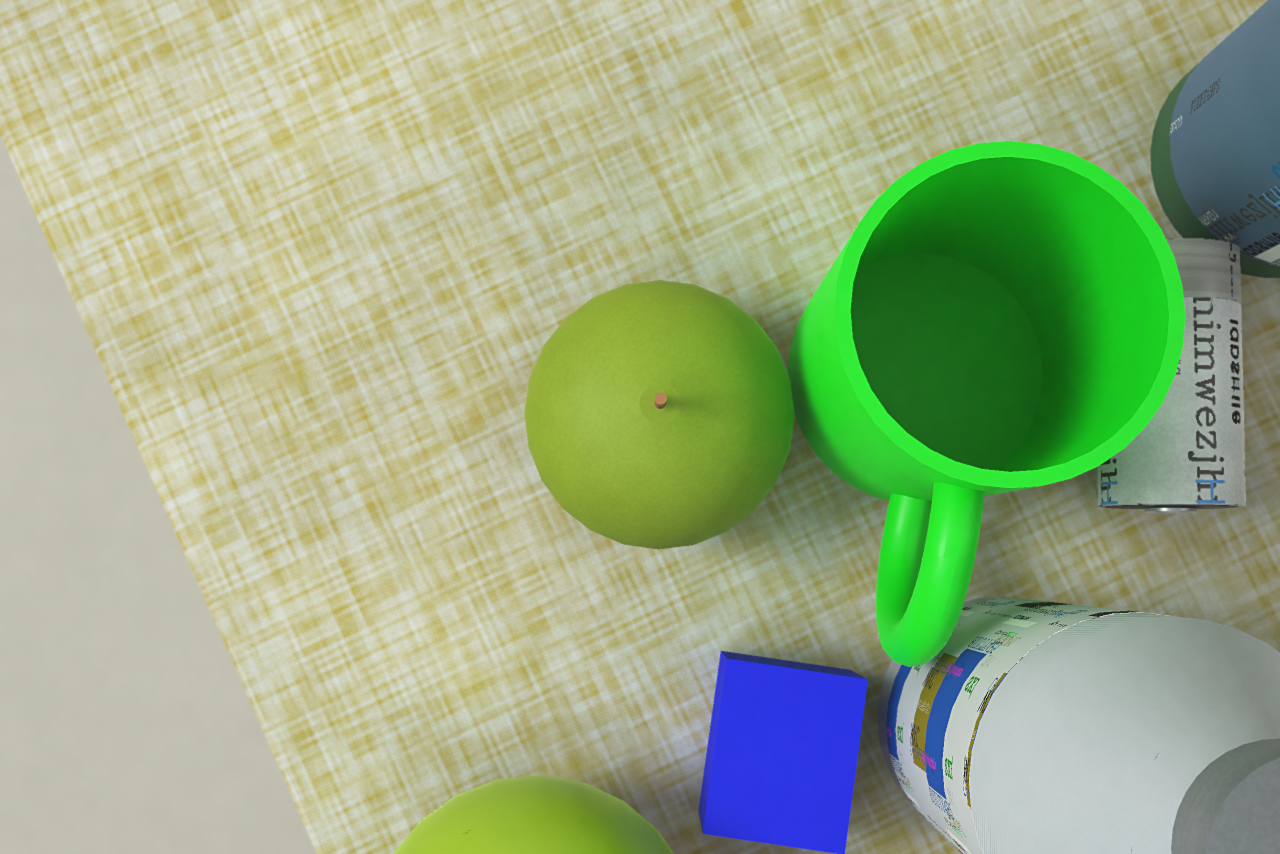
> How far from the camera would you say the block at column 782, row 752 is?
35.2 cm
> Can you tell how far the mug at column 981, row 356 is from the camera?
38.6 cm
> How far is the spot at column 451, row 636 from me, looking through this camera?
38.5 cm
> Give me the direct distance from the spot at column 202, row 620 to the block at column 782, row 752.
72.6 cm
> What's the spatial distance between the spot at column 829, row 738 and the mug at column 981, row 356?
10.2 cm
> Need the farther of the spot at column 748, row 327 and the spot at column 202, row 620 from the camera.
the spot at column 202, row 620
> Checking: how far is the spot at column 505, row 7 from my camera right now?
39.8 cm
